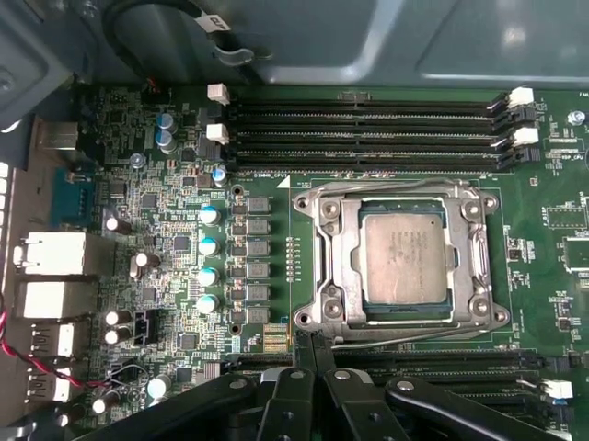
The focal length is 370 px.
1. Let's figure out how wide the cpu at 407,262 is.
Approximately 4.0 cm
